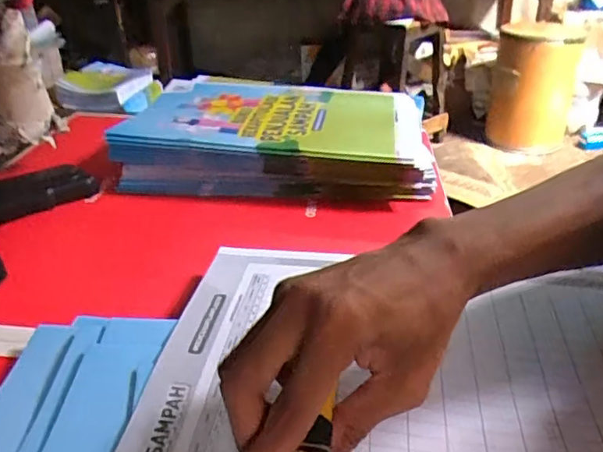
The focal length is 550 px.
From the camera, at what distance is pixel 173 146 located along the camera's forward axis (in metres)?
0.567

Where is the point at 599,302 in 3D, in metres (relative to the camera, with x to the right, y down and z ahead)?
(0.204, 0.052, 0.386)

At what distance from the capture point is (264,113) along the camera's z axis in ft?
2.191

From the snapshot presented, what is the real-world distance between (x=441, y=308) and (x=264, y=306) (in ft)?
0.465

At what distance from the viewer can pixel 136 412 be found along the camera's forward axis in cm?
29.6

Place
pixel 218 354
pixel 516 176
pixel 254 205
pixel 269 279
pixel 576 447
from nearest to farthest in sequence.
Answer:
pixel 576 447
pixel 218 354
pixel 269 279
pixel 254 205
pixel 516 176

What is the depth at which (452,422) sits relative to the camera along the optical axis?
0.972ft

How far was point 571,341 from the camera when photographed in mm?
349

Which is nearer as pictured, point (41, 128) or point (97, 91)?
point (41, 128)

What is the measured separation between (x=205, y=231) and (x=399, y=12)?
2080mm

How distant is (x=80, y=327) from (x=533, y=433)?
0.277 meters

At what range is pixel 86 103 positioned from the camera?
6.501 ft

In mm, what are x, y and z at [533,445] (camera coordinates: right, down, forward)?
(118, 111, 286)

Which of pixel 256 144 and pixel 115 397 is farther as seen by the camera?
pixel 256 144

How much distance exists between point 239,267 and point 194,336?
0.280 feet

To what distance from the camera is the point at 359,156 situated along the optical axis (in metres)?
0.568

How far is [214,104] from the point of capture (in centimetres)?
69.5

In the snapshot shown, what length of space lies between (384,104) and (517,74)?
6.670ft

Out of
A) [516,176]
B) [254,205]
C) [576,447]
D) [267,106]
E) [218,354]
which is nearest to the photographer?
[576,447]

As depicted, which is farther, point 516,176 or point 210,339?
point 516,176

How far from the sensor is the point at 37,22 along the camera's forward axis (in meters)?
1.773

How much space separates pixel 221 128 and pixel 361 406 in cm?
42.5

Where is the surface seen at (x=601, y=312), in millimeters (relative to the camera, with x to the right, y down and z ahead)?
(199, 58, 375)
